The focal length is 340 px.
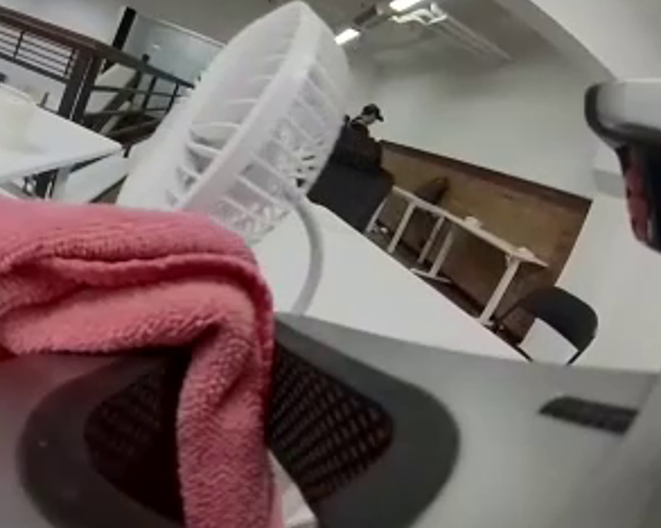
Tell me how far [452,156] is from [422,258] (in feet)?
4.314

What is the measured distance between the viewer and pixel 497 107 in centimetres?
373.4

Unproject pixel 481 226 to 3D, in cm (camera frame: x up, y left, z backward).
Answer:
(32.2, -161.0, -372.6)

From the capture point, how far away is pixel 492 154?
3733mm

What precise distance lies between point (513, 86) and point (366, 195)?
3.150 m

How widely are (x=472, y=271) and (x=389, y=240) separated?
140.3 cm

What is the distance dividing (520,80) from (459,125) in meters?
0.977

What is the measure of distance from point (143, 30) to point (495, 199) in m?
6.118

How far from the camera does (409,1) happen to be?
9.887 feet

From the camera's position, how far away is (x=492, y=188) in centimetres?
373.3

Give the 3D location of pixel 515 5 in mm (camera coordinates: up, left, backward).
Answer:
(1311, -1166, -1546)

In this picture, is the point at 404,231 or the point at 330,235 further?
the point at 404,231

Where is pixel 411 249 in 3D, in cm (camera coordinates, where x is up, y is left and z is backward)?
(17.0, -107.3, -475.3)

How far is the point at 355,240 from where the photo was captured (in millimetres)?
952

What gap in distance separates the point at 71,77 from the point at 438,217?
13.817 feet

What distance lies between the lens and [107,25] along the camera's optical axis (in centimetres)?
364.7

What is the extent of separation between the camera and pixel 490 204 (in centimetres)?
373.8

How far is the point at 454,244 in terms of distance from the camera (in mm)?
4097

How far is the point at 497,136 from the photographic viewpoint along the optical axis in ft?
12.135
